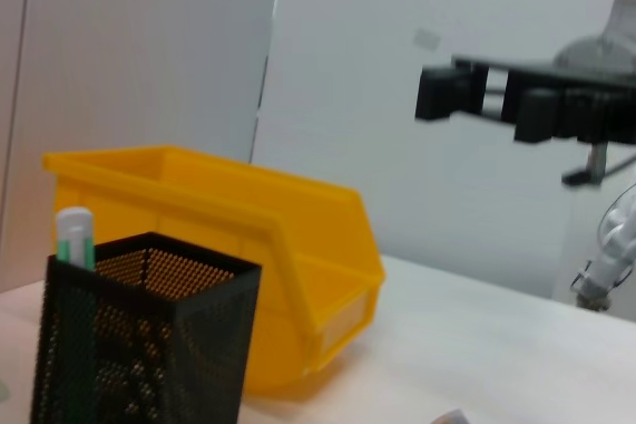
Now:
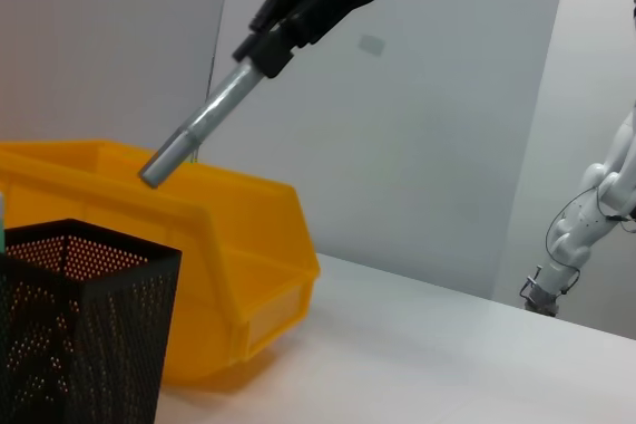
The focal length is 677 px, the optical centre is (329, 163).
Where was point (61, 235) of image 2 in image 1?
[143, 249]
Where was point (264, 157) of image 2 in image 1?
[318, 156]
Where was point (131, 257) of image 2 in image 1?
[216, 271]
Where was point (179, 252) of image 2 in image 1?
[260, 267]
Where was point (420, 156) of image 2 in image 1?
[477, 153]
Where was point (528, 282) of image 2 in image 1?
[579, 276]
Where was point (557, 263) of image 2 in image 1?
[609, 256]
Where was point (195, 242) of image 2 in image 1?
[268, 252]
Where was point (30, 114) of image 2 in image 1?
[96, 120]
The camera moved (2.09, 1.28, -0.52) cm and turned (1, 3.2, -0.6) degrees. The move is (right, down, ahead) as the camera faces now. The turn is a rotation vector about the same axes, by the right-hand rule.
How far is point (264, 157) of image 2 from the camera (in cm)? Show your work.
Match in image 1: (318, 156)
Lens distortion: small
Corrected for the turn = (318, 156) rotated by (-1, -3.2, 0.6) degrees = (280, 168)
Shift in x = 280 - 264 = 16 px
Pixels from centre = 280 - 329 = -49 px
Depth = (focal length * move right - pixels from centre * move ahead) / shift = (677 * 2.09 - (-49) * (-0.52)) / 16 = (1414.93 - 25.48) / 16 = 1389.45 / 16 = 86.8 cm
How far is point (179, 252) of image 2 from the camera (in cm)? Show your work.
Match in image 1: (260, 267)
Lens distortion: small
Corrected for the turn = (260, 267) rotated by (-1, -3.2, 0.6) degrees = (220, 279)
Shift in x = 220 - 179 = 41 px
Pixels from centre = 220 - 329 = -109 px
Depth = (focal length * move right - pixels from centre * move ahead) / shift = (677 * 2.09 - (-109) * (-0.52)) / 41 = (1414.93 - 56.68) / 41 = 1358.25 / 41 = 33.1 cm
